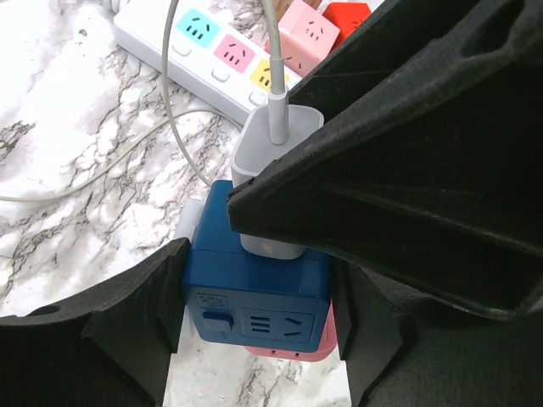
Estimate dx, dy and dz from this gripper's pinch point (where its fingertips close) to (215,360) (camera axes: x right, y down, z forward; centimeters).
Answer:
(-4.3, 11.0, 12.9)

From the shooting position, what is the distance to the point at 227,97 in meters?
0.32

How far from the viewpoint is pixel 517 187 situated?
0.227 ft

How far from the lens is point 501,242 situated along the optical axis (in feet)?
0.23

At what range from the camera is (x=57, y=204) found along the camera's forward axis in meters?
0.26

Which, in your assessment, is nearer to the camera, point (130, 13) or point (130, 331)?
point (130, 331)

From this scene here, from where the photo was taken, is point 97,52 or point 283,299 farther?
point 97,52

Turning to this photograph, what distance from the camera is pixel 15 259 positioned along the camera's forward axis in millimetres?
243

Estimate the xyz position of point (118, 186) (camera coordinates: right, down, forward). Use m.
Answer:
(-0.134, -0.018, 0.285)

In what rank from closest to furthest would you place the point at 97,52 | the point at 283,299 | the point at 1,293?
the point at 283,299
the point at 1,293
the point at 97,52

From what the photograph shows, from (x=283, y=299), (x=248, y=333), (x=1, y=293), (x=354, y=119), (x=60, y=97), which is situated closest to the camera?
(x=354, y=119)

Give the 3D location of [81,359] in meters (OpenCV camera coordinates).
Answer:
(-0.037, 0.029, 0.063)

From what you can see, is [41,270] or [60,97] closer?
[41,270]

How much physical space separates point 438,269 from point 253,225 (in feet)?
0.17

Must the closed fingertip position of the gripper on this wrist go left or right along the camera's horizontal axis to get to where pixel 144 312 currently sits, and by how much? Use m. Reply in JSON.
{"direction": "left", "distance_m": 0.030}

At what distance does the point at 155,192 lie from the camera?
11.65 inches

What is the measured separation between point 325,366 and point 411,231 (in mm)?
272

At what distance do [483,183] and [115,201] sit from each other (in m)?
0.28

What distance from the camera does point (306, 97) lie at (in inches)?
4.91

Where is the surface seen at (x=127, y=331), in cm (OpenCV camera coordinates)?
(-3.7, 3.1, 8.3)

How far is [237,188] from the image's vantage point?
10.3cm

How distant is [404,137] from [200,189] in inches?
10.36

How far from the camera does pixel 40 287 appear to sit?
0.24 metres

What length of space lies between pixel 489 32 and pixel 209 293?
0.11 meters

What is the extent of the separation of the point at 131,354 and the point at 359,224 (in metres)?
0.07

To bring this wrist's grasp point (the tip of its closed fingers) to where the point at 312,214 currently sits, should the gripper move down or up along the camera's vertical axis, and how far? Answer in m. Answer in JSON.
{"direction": "up", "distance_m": 0.017}

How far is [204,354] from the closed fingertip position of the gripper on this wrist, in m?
0.17
